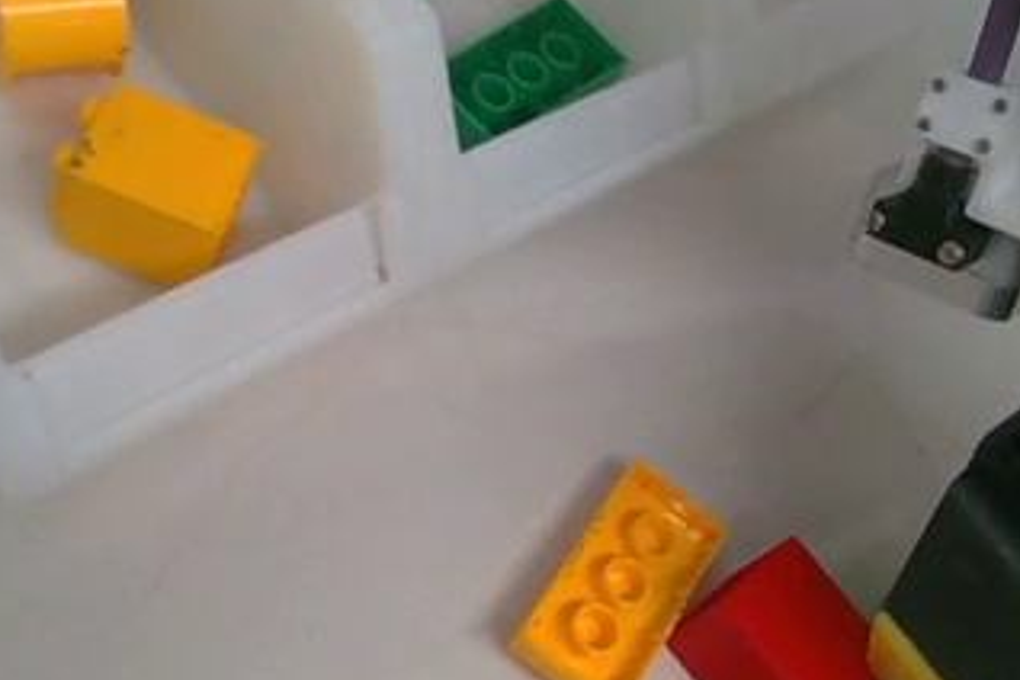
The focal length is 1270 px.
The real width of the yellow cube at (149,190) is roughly 44 mm.
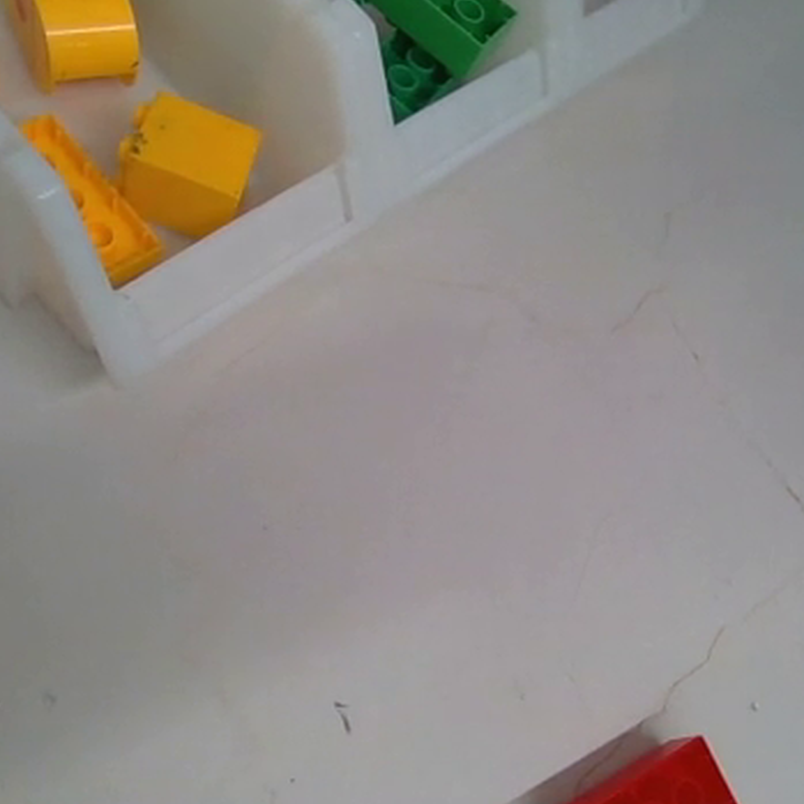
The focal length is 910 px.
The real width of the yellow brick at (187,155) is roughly 42 mm.
